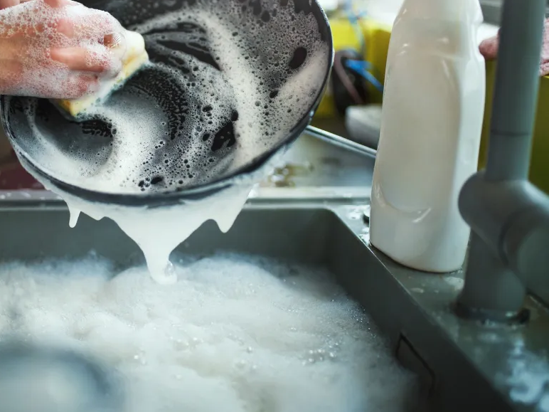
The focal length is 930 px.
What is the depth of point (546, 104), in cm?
75.6
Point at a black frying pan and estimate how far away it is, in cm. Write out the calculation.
Pixel: (178, 80)
Opposite edges: (2, 114), (331, 46)
Apparent size = √((331 − 2)² + (114 − 46)²) = 336 px
Actual size ≈ 27.6 cm
Distance = focal length × actual size / apparent size = 930 × 27.6 / 336 = 76.4 cm
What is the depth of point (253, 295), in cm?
81.8
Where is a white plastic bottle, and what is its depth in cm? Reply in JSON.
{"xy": [429, 117], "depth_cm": 69.2}
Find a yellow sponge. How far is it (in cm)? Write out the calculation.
Pixel: (113, 83)
Opposite edges: (71, 116), (144, 43)
Apparent size = √((144 − 71)² + (116 − 43)²) = 103 px
Actual size ≈ 8.5 cm
Distance = focal length × actual size / apparent size = 930 × 8.5 / 103 = 76.7 cm
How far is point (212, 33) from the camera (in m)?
0.805
